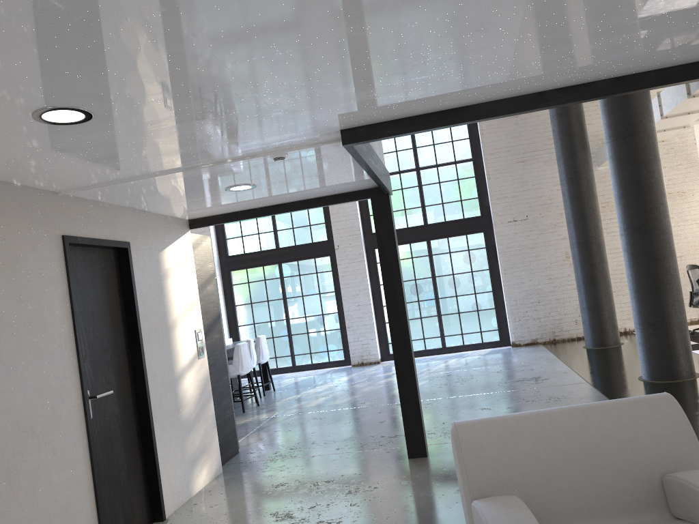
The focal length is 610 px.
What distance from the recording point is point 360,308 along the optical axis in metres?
11.6

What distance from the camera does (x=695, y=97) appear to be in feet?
21.9

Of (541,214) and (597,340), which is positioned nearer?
(597,340)

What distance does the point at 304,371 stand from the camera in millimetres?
12030

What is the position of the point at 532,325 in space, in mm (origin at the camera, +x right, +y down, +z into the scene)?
(3345, 994, 11048)

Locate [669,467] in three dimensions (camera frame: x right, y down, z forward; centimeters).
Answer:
(131, 80, 247)

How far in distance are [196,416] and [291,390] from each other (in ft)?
15.4

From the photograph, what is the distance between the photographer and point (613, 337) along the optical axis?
9484 mm

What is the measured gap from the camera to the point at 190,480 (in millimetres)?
4812

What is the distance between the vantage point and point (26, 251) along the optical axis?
3.36m

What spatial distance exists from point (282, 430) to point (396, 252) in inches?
113

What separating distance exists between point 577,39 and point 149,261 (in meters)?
3.45

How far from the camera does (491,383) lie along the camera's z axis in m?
7.85

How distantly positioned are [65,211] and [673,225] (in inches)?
400

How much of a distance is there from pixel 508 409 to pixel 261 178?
369cm

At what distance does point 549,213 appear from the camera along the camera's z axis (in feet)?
36.1

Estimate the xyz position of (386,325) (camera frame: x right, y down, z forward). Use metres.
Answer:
(0.73, 1.07, 11.85)

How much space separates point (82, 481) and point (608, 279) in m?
8.34

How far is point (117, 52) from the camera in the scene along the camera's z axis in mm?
1920

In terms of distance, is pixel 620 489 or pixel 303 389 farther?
pixel 303 389

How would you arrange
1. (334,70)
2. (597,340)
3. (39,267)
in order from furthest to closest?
(597,340)
(39,267)
(334,70)

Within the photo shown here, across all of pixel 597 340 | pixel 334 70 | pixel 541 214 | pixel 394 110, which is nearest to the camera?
pixel 334 70

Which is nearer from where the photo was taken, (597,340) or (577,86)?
(577,86)
